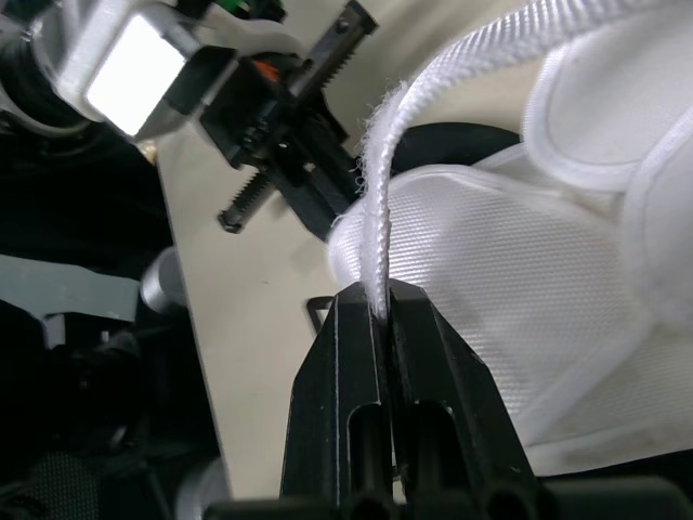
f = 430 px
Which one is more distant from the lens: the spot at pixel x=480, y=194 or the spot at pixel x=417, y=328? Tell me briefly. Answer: That's the spot at pixel x=480, y=194.
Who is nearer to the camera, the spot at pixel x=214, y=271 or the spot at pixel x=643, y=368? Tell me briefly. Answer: The spot at pixel x=643, y=368 is closer.
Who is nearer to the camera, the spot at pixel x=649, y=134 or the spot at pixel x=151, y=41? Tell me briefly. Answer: The spot at pixel x=151, y=41, I think.
